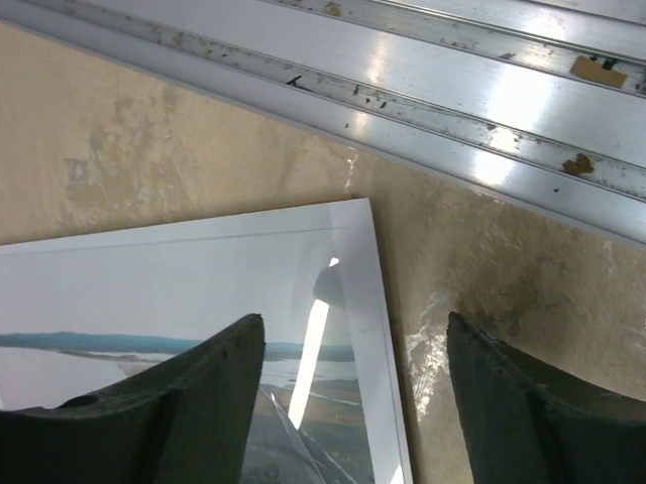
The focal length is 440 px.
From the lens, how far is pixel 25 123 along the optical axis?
0.778 feet

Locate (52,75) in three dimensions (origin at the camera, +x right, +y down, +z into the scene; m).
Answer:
(-0.128, -0.080, 0.220)

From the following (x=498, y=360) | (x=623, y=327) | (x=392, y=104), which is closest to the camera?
(x=498, y=360)

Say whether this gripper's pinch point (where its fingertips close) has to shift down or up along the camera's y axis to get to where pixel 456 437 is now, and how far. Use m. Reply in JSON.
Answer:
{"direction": "down", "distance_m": 0.043}

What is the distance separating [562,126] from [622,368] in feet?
0.26

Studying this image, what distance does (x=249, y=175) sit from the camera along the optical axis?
0.18 meters

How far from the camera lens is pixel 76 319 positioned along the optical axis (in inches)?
9.81

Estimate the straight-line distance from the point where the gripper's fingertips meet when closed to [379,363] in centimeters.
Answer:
2.5

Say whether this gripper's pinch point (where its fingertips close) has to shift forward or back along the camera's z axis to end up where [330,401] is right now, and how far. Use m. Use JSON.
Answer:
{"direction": "forward", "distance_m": 0.028}

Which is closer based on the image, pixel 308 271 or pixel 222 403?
pixel 222 403

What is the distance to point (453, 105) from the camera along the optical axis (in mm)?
154

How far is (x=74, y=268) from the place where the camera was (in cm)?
24.1

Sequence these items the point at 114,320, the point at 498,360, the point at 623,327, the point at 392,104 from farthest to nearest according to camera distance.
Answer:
the point at 114,320 > the point at 392,104 > the point at 623,327 > the point at 498,360

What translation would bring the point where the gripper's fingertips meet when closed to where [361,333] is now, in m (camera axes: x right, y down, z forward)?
(0.004, 0.006, 0.016)

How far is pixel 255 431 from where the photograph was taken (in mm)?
196

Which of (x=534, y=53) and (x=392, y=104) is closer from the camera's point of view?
(x=534, y=53)

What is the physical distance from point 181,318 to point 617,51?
20.0cm

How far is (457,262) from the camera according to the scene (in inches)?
5.61

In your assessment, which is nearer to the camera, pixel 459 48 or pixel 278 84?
pixel 459 48

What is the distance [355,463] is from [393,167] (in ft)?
0.39

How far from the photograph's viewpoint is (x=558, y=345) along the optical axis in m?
0.13

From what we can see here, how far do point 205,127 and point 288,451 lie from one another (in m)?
0.14

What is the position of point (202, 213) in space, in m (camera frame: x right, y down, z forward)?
(-0.051, -0.012, 0.191)

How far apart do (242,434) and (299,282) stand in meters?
0.06

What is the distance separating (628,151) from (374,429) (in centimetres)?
13.3

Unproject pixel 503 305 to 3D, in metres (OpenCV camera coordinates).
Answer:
(0.059, 0.021, 0.138)

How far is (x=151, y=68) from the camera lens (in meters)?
0.21
